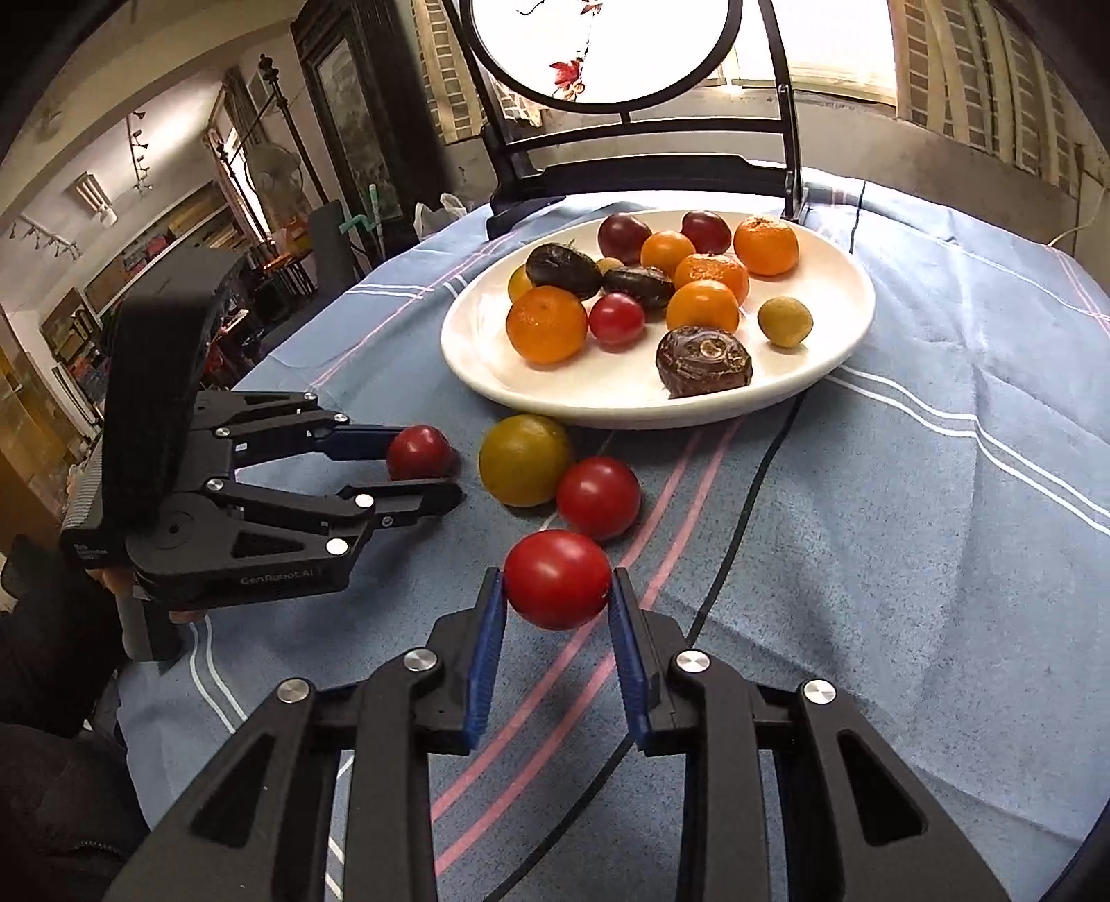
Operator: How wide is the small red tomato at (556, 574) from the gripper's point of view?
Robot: 0.029 metres.
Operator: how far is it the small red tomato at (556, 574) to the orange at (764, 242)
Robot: 0.244 metres.
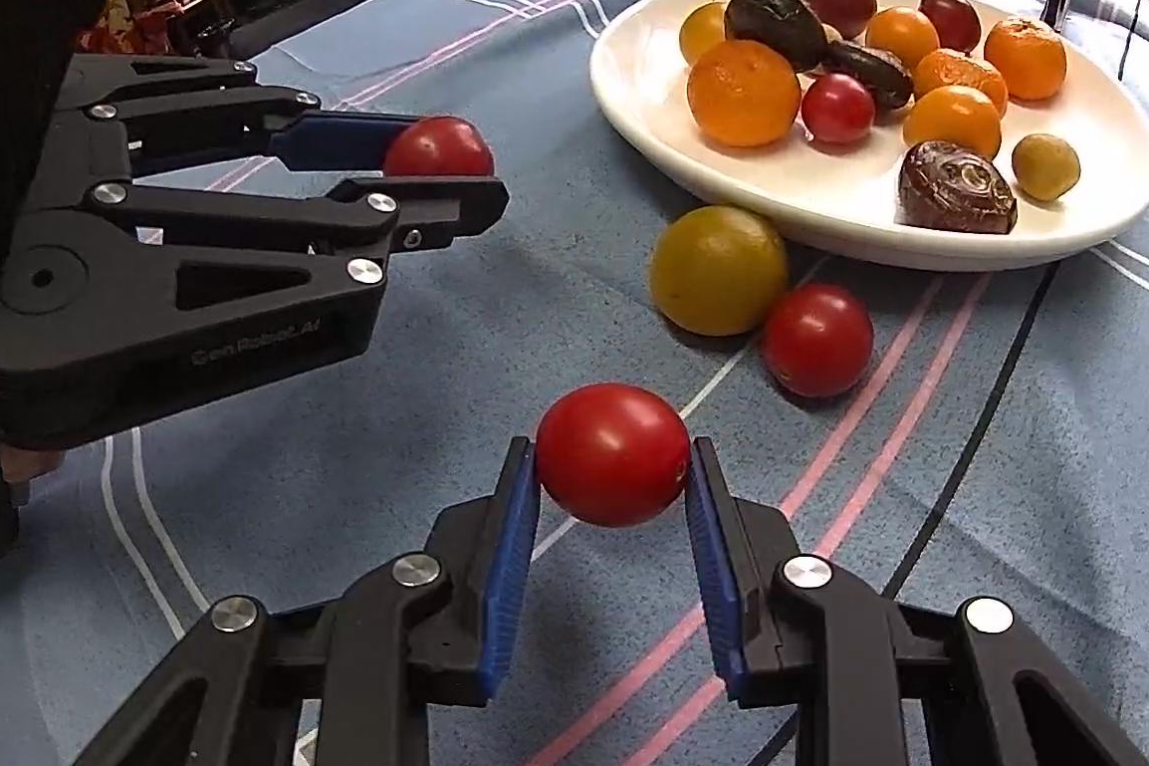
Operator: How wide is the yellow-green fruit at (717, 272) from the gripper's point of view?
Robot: 0.039 metres.
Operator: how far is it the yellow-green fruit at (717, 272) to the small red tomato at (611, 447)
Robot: 0.068 metres.
